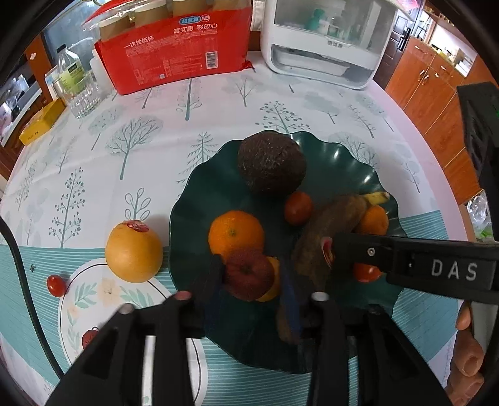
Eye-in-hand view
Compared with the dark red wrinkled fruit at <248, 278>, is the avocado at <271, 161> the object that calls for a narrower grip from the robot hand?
no
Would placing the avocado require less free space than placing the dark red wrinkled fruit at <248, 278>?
no
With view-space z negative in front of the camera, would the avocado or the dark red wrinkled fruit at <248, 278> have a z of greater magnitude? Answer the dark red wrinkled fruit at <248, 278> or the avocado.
the avocado
